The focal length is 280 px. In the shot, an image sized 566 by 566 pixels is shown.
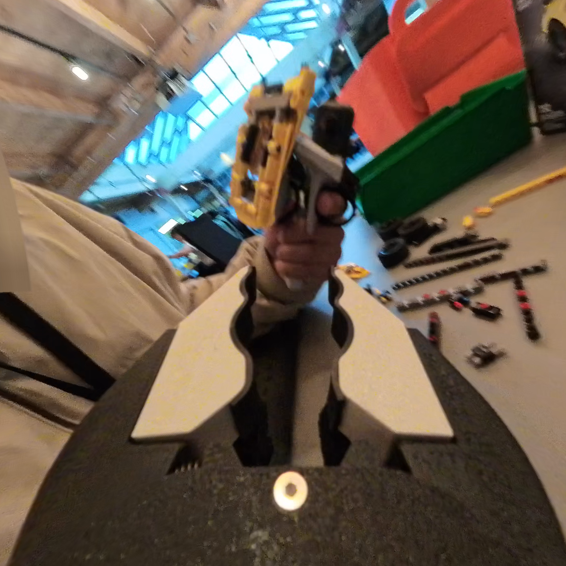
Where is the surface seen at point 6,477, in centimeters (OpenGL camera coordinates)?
(-19.7, -14.0, -20.0)

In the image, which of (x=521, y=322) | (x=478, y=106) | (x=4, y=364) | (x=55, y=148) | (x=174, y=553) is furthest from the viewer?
(x=55, y=148)

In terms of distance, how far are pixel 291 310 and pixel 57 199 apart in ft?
1.055

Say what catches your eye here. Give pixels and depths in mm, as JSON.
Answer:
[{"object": "long yellow beam", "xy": [545, 179], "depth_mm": 325}]

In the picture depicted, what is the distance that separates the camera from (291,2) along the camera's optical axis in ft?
16.972

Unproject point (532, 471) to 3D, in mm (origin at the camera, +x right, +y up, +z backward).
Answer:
(50, -38, -51)

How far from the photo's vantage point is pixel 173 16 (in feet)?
13.569

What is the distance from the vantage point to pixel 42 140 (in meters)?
4.348

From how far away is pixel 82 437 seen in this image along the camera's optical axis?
6.2 cm

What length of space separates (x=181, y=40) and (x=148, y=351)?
18.670 ft

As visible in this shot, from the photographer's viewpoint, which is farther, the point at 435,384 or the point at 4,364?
the point at 4,364

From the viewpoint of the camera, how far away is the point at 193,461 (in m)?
0.064

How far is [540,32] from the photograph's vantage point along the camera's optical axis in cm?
36.6

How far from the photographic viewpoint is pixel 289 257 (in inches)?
11.32

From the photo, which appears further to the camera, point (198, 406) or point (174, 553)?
point (198, 406)

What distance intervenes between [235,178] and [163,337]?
0.151 m

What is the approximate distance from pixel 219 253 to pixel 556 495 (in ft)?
4.270

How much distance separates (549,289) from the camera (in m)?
0.213
